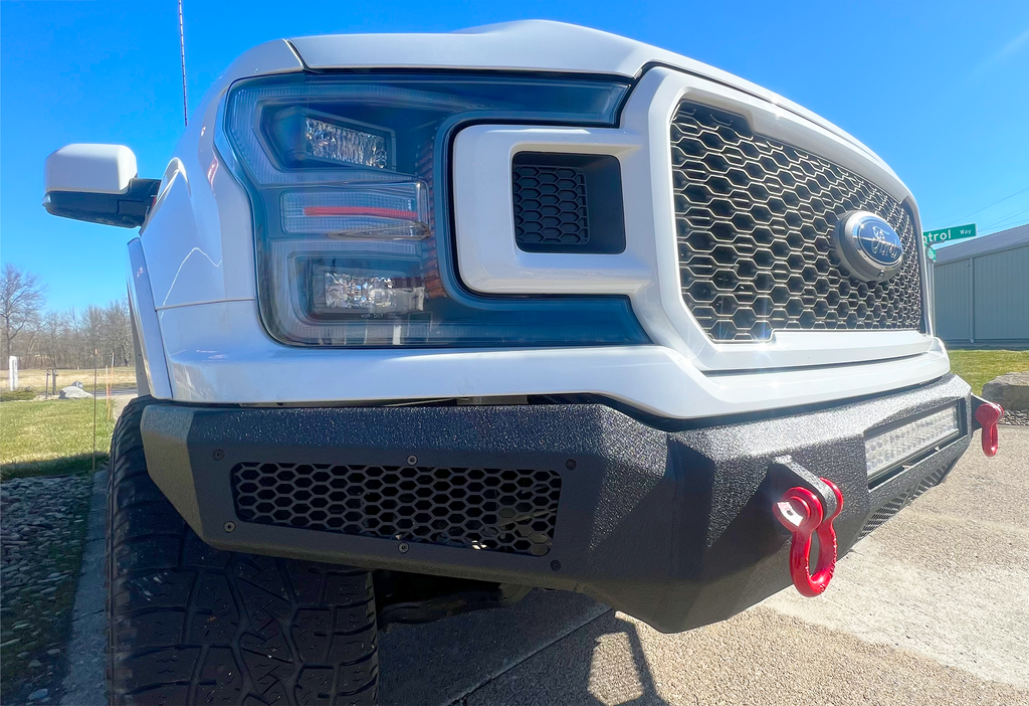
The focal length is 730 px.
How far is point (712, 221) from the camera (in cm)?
140.6
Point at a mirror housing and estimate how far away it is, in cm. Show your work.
Pixel: (97, 185)
Opposite edges: (44, 172), (153, 199)
Span in pixels = sqrt((153 - 44)^2 + (199 - 172)^2) = 112 px
Real span ≈ 26.2 cm
Distance from the camera = focal length * real span / span in pixels = 730 * 26.2 / 112 = 170.8 cm
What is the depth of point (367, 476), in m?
1.15
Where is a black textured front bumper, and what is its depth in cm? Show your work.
Pixel: (606, 505)
Opposite edges: (149, 469), (934, 481)
Span in pixels = sqrt((934 - 149)^2 + (481 - 469)^2) = 785 px
Real span ≈ 124.0 cm
Distance from the camera = focal length * real span / span in pixels = 730 * 124.0 / 785 = 115.3 cm
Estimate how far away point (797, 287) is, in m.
1.56
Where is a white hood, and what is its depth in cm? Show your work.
Pixel: (525, 56)
Opposite edges: (290, 40), (874, 156)
Span in pixels = sqrt((874 - 290)^2 + (156 - 40)^2) = 595 px
Real span ≈ 105.3 cm
Distance from the camera = focal length * real span / span in pixels = 730 * 105.3 / 595 = 129.2 cm
